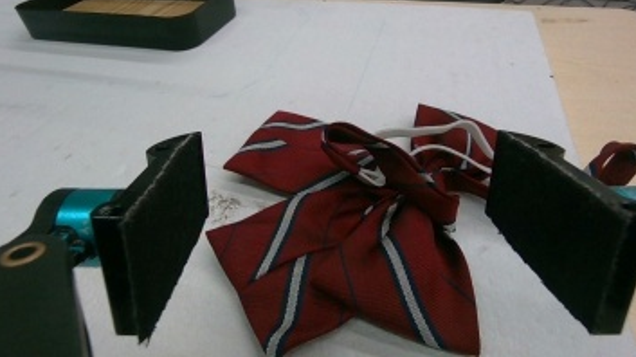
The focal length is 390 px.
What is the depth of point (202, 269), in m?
0.163
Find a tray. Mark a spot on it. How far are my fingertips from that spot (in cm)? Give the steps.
Where the fingertips would meet: at (336, 170), depth: about 11.2 cm
Tray: at (132, 22), depth: about 32.9 cm
Forward = object depth - fingertip depth = 32.9 - 11.2 = 21.7 cm
Right of the fingertips: about -15.5 cm
Down from the fingertips: about -10.9 cm
Distance = sqrt(forward^2 + right^2 + down^2) = sqrt(21.7^2 + (-15.5)^2 + (-10.9)^2) = 28.8 cm
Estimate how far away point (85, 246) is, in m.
0.069
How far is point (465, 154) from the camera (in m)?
0.190
